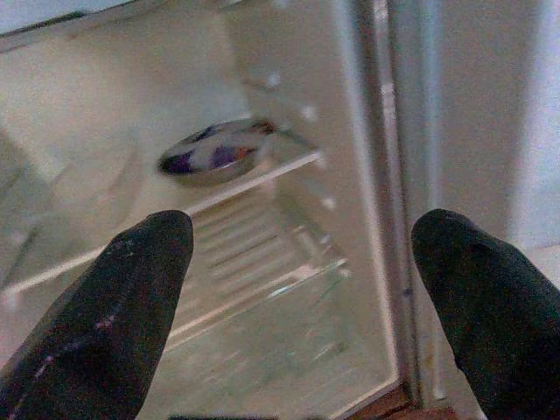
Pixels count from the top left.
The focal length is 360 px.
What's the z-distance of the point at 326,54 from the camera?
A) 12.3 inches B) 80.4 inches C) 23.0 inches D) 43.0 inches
A)
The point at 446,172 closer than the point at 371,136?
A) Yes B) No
A)
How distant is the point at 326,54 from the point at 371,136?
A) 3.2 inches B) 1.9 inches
A)
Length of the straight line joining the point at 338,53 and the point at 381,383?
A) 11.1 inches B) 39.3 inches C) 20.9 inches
C)
